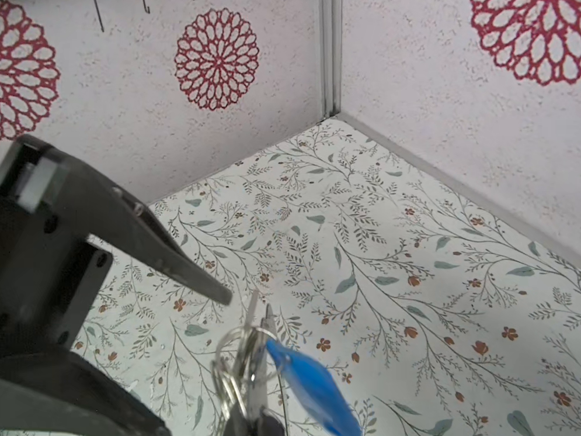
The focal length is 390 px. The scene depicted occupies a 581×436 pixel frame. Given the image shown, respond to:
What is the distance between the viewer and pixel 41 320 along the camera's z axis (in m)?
0.169

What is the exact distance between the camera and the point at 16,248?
0.141 meters

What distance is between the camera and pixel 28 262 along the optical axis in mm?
149

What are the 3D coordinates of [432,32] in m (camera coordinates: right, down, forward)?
(0.215, -0.268, 0.627)

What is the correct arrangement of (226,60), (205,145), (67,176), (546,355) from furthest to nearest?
(205,145)
(226,60)
(546,355)
(67,176)

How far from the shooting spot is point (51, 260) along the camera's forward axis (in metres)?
0.163

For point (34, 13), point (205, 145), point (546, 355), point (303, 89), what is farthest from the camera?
point (303, 89)

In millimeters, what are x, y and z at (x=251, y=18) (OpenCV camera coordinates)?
(-74, -341, 709)

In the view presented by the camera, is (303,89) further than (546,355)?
Yes

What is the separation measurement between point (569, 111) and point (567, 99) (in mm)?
15

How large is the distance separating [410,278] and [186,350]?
12.14 inches

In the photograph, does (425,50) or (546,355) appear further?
(425,50)

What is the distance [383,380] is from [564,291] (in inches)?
9.97

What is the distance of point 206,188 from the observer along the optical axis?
28.40 inches

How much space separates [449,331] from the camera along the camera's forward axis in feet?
1.601

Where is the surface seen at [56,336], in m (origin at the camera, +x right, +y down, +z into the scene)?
(-0.112, 0.053, 0.177)

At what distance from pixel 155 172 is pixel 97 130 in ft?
0.438

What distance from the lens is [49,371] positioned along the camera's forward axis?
15.2 centimetres

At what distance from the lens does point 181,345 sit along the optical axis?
0.498 meters

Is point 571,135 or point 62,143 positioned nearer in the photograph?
point 571,135

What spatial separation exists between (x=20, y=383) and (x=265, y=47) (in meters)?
0.723

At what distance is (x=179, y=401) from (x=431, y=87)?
58.1 centimetres

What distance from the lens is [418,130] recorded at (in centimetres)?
72.9
